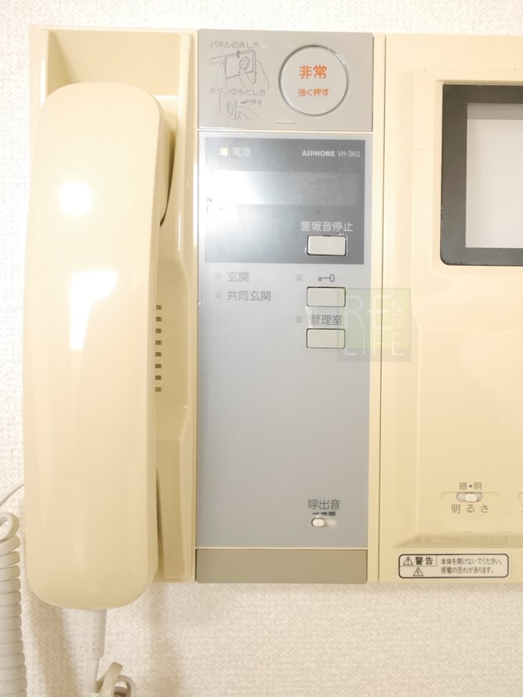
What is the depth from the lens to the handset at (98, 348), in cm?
31.9
